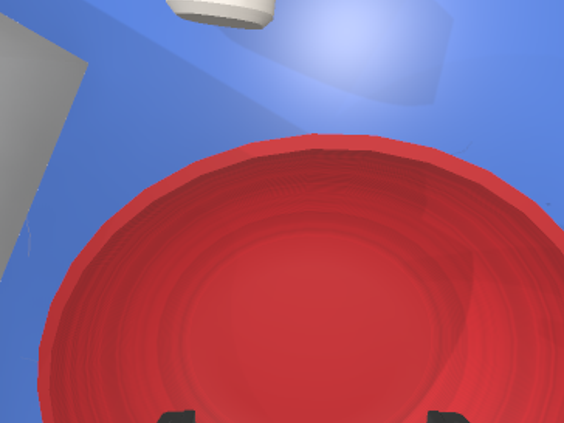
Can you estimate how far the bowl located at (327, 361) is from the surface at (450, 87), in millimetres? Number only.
87
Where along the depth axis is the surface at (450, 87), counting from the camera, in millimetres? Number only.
126
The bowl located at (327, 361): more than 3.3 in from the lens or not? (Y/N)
Y
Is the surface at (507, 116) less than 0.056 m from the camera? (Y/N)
N
